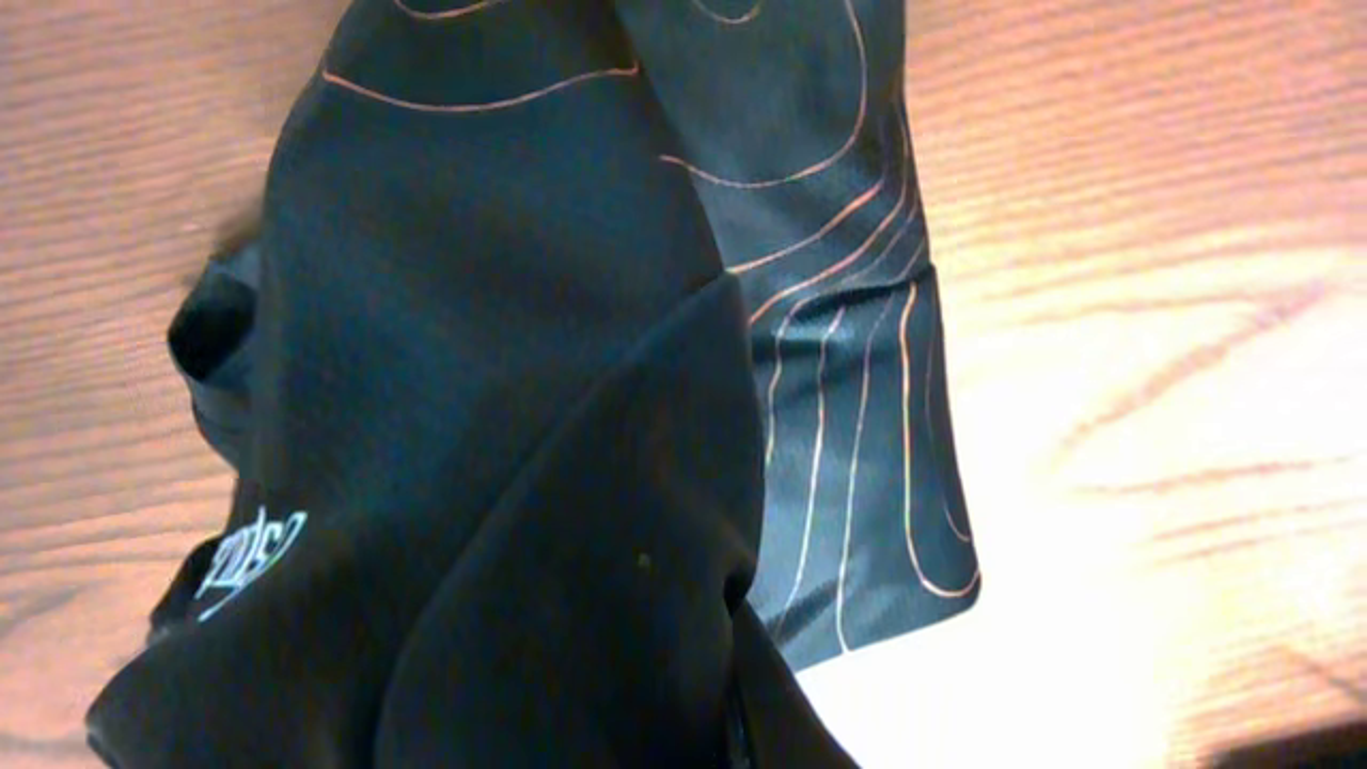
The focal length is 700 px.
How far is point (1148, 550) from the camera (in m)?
0.246
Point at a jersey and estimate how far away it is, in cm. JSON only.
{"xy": [535, 366], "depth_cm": 11.6}
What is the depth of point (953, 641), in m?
0.253
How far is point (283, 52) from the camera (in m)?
0.177
